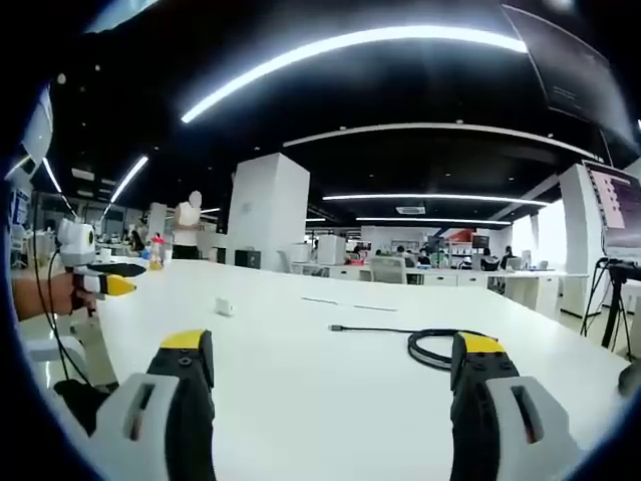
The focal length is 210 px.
- What is the depth value of the spot at column 286, row 195? I need it in m.
= 3.68
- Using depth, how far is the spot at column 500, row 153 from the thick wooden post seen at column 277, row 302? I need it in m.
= Thick wooden post not found
- delta depth the spot at column 193, row 159 vs the spot at column 203, row 281? I need it in m.
= 2.85
- Where in the image do you see an adapter, and how far from the camera (in m)?
= column 224, row 307, 0.41 m
